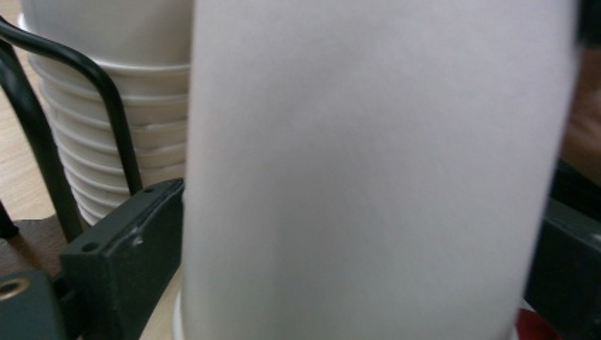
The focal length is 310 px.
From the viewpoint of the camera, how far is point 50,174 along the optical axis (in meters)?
0.108

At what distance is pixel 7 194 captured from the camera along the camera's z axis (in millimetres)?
203

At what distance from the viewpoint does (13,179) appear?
213 mm

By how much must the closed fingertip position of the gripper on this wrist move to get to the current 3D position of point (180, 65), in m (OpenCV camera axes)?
(-0.061, -0.052, 0.017)

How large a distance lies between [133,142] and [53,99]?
3.8 centimetres

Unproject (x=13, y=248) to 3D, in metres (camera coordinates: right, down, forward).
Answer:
(-0.158, 0.043, 0.168)

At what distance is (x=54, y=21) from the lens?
4.48 inches

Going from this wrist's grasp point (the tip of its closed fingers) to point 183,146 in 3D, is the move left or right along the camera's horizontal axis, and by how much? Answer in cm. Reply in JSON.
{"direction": "left", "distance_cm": 7.1}

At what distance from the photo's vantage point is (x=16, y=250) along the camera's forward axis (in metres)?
0.168

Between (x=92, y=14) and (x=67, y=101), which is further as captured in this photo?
(x=67, y=101)

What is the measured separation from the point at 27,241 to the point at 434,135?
220mm

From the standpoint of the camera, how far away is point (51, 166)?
0.106 m

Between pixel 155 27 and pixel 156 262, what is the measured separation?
0.093 meters

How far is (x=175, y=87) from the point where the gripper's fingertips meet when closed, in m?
0.081

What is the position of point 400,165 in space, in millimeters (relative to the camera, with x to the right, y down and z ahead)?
(15, -1, 47)

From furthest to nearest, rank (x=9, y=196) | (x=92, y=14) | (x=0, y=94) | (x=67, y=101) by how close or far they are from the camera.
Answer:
(x=0, y=94)
(x=9, y=196)
(x=67, y=101)
(x=92, y=14)

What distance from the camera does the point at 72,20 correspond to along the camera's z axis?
0.367 ft

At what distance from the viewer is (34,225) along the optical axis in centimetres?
18.0

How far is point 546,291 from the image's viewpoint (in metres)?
0.069

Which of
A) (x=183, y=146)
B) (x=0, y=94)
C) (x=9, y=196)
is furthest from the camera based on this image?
(x=0, y=94)

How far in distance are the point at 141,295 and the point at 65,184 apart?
0.077 meters

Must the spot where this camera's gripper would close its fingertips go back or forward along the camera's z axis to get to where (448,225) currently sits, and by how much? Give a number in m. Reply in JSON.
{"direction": "back", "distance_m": 0.064}

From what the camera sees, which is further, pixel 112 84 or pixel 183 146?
pixel 183 146

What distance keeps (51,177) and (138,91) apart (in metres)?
0.046

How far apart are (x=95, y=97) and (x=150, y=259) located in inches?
3.59

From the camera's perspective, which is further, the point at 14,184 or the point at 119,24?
the point at 14,184

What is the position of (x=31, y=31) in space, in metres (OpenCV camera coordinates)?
(-0.106, -0.054, 0.120)
